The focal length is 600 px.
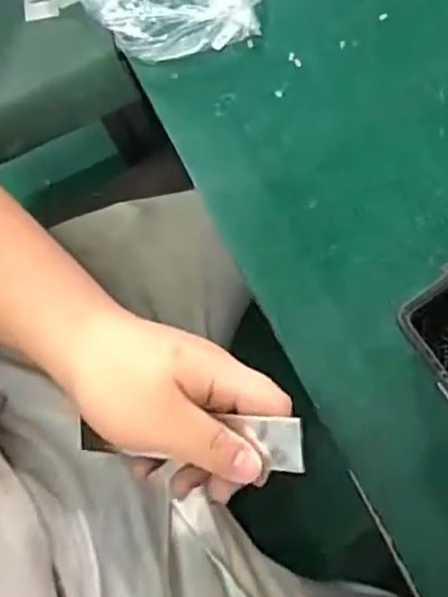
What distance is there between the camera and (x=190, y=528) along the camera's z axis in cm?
47.2

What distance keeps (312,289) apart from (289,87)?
145mm

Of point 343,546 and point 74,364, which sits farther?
point 343,546

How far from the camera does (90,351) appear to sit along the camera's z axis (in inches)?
12.87

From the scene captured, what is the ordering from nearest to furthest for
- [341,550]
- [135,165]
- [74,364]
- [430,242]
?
[74,364] → [430,242] → [135,165] → [341,550]

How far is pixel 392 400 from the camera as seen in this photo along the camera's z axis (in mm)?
388

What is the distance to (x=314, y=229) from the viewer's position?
402 mm

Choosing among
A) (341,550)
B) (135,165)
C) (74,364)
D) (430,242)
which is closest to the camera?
(74,364)

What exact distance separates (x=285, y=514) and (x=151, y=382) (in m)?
0.580

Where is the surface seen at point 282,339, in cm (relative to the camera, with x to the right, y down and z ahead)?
(3.8, 2.2, 40.3)

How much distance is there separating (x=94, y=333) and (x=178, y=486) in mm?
100

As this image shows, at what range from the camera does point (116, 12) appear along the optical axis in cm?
39.5

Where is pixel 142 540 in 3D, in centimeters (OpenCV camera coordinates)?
(-5.0, 14.2, 41.3)

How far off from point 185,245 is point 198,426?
261mm

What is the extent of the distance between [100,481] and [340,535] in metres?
0.506

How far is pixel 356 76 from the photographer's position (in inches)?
16.12

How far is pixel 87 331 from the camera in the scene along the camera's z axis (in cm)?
32.7

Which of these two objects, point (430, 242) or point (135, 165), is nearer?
point (430, 242)

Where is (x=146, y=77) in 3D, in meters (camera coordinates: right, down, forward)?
(-0.058, -0.163, 0.415)

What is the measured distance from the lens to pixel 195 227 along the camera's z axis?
0.564 metres

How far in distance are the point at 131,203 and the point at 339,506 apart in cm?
50.6

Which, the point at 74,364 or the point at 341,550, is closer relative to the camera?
the point at 74,364

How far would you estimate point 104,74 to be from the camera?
0.419 m
